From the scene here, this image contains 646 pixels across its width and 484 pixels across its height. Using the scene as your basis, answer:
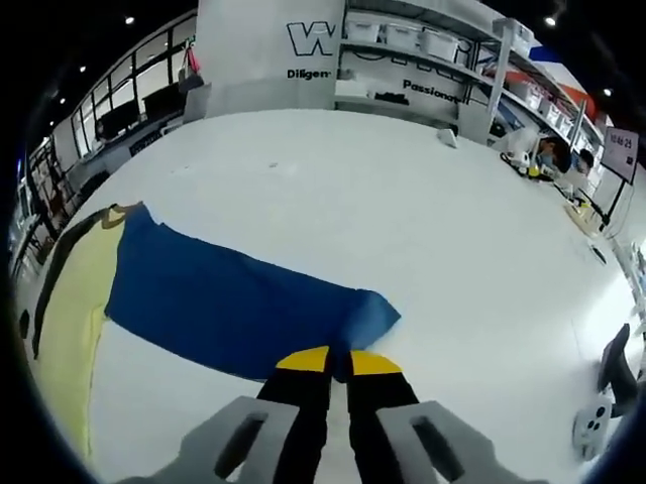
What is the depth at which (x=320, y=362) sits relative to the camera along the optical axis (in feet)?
0.285

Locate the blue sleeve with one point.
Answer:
(222, 297)

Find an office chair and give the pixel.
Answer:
(618, 373)

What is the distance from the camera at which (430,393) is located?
0.374 ft

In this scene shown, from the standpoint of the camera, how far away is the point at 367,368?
0.277 feet
